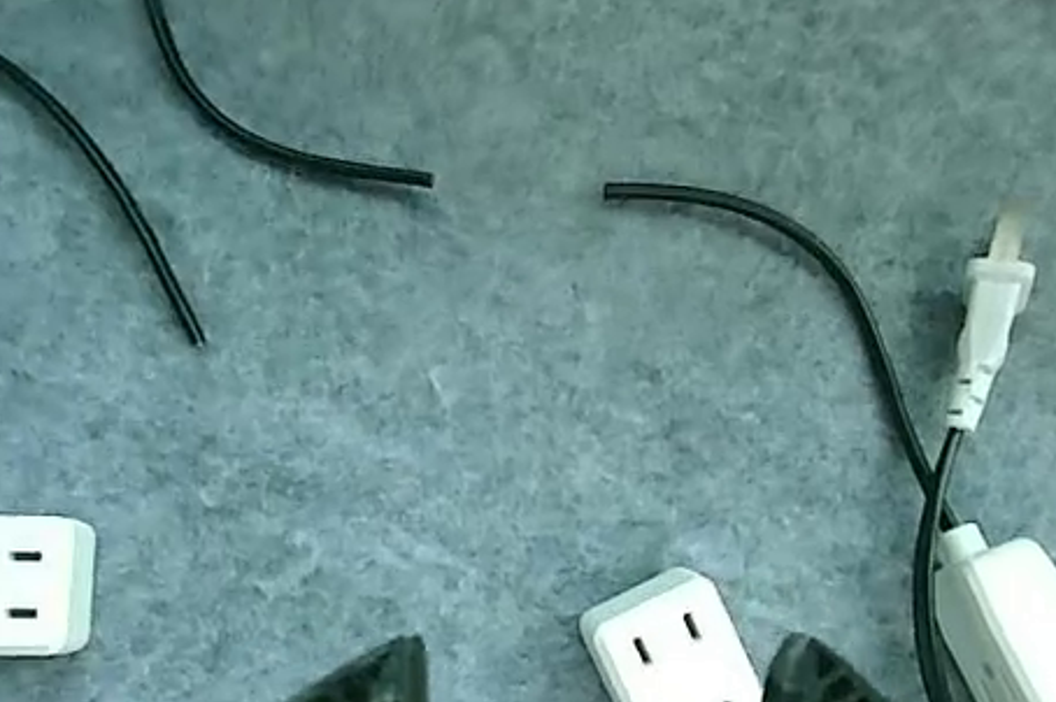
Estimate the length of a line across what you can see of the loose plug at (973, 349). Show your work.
Real size ~ 4.9 cm
Edge pixels: (947, 421), (1018, 227)
Size in the image = sqrt((1018 - 947)**2 + (421 - 227)**2) = 207 px
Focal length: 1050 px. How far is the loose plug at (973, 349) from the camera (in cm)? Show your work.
Depth = focal length * real size / size in the image = 1050 * 4.9 / 207 = 24.9 cm
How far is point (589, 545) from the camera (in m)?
0.257
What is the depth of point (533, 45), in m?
0.266
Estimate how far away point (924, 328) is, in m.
0.267
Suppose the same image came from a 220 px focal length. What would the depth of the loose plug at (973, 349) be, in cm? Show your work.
Depth = focal length * real size / size in the image = 220 * 4.9 / 207 = 5.2 cm
